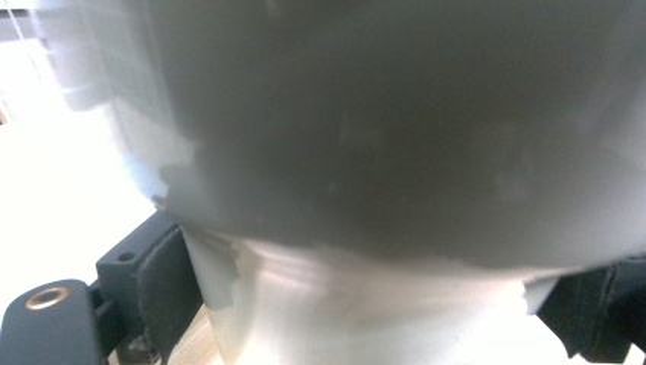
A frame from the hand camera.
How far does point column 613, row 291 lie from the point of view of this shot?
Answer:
63mm
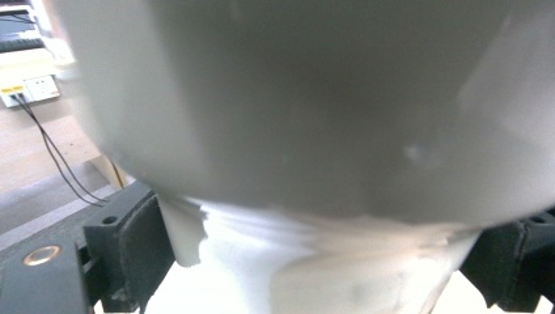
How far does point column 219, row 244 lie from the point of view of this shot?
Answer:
66mm
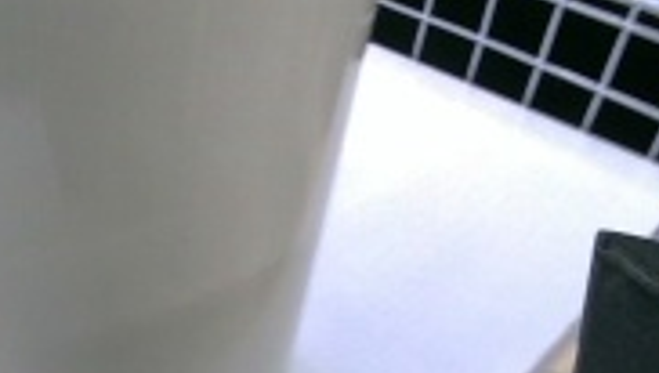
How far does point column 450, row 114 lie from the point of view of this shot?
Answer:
307mm
